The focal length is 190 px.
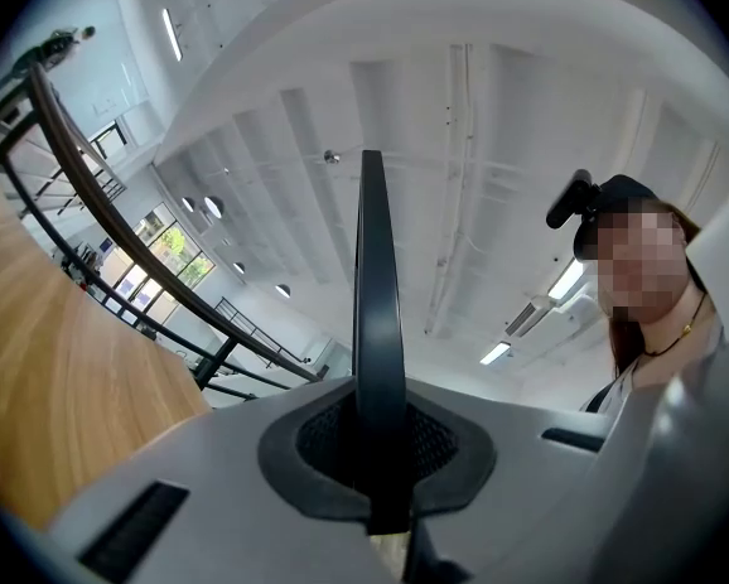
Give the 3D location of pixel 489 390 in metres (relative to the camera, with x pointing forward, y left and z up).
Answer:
(4.483, -3.492, -2.798)

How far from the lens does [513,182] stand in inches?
66.82

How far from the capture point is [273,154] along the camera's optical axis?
11.349 ft

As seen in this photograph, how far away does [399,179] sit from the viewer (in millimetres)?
2613

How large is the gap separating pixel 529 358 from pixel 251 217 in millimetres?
8519

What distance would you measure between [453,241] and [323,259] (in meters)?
3.951

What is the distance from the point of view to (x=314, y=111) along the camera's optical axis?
93.31 inches

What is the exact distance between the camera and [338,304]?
6821mm

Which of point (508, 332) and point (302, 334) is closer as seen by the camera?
point (508, 332)

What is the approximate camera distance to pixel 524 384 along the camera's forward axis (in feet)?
13.259

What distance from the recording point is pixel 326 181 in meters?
3.533

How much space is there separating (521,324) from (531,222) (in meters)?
1.429

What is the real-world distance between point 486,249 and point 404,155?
183.1 centimetres

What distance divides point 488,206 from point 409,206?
1223mm

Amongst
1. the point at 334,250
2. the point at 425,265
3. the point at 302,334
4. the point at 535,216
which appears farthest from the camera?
the point at 302,334

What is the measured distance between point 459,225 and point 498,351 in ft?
8.666

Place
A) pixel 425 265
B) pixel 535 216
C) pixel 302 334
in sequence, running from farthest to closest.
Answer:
1. pixel 302 334
2. pixel 425 265
3. pixel 535 216

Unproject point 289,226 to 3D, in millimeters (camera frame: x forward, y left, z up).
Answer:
(4921, 2070, 1794)

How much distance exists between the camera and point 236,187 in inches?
182.70

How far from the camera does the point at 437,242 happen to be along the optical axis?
3.094 meters

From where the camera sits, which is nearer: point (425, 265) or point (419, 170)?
point (419, 170)

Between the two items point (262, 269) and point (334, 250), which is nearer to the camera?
point (334, 250)

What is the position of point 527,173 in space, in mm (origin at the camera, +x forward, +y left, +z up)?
(1507, -1809, 1305)
